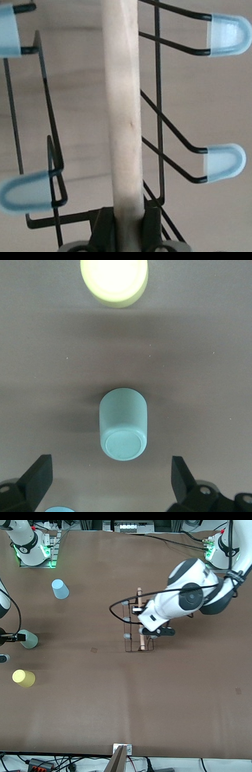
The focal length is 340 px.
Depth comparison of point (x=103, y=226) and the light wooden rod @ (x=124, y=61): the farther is point (x=103, y=226).
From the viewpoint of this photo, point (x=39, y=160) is 15.5 inches away.
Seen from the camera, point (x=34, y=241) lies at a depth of 17.8 inches.
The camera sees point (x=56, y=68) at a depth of 13.6 inches.
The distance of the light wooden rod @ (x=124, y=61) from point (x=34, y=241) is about 15.4 inches.
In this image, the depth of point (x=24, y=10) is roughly 11.1 inches.
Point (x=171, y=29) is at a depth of 13.8 inches.
